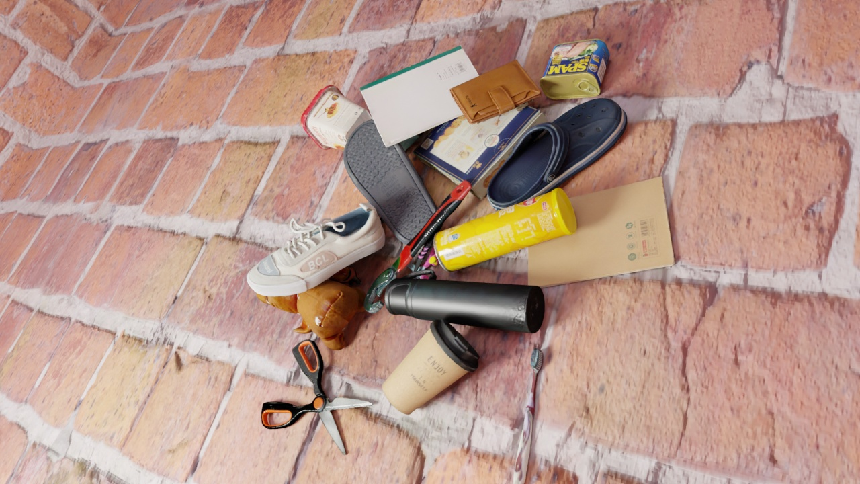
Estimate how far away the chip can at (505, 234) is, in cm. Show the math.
Edges: (434, 253), (573, 209)
Real size across the line of sight ≈ 22.3 cm
Apparent size = √((573 − 434)² + (253 − 209)²) = 146 px
Focal length ≈ 620 px
Depth = focal length × real size ÷ apparent size = 620 × 22.3 ÷ 146 = 94.7 cm
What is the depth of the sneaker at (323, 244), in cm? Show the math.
Edges: (248, 285), (376, 211)
Real size across the line of sight ≈ 24.3 cm
Apparent size = √((376 − 248)² + (285 − 211)²) = 148 px
Depth = focal length × real size ÷ apparent size = 620 × 24.3 ÷ 148 = 101.8 cm
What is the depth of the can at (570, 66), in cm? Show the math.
Edges: (545, 68), (607, 68)
Real size across the line of sight ≈ 10.6 cm
Apparent size = 607 − 545 = 62 px
Depth = focal length × real size ÷ apparent size = 620 × 10.6 ÷ 62 = 106.0 cm
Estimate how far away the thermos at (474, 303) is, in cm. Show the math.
Edges: (384, 296), (545, 311)
Real size across the line of sight ≈ 24.4 cm
Apparent size = √((545 − 384)² + (311 − 296)²) = 162 px
Depth = focal length × real size ÷ apparent size = 620 × 24.4 ÷ 162 = 93.4 cm
